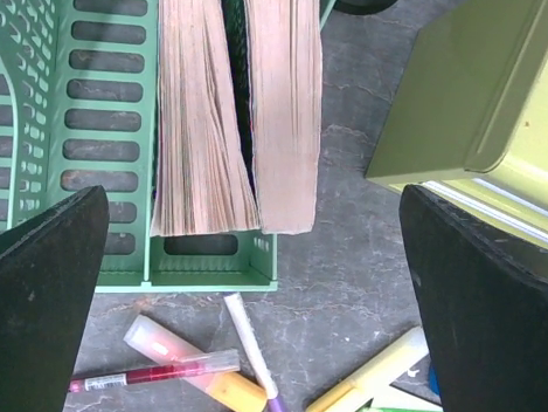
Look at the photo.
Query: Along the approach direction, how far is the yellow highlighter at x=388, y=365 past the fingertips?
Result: Around 3.4cm forward.
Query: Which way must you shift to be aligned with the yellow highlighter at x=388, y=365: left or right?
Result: For the yellow highlighter at x=388, y=365, it's right.
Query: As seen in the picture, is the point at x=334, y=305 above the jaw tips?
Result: No.
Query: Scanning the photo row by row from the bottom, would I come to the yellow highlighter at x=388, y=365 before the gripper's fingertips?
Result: Yes.
